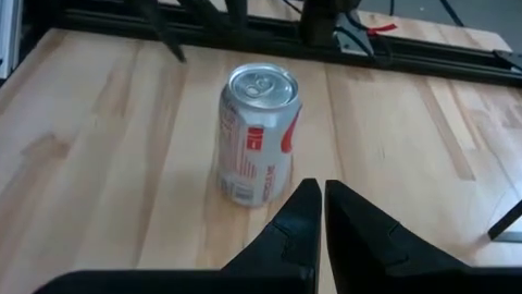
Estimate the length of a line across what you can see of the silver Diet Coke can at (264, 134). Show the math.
Physical size ~ 5.8 cm
Edge pixels: (219, 132), (292, 136)
Size in the image = sqrt((292 - 219)**2 + (136 - 132)**2) = 73 px
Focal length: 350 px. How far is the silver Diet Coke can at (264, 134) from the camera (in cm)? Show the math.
Depth = focal length * physical size / size in the image = 350 * 5.8 / 73 = 27.8 cm
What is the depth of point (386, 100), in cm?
48.7
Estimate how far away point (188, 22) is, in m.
0.499
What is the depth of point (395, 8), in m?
2.634
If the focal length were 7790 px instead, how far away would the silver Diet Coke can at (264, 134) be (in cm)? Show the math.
Depth = focal length * physical size / size in the image = 7790 * 5.8 / 73 = 618.9 cm
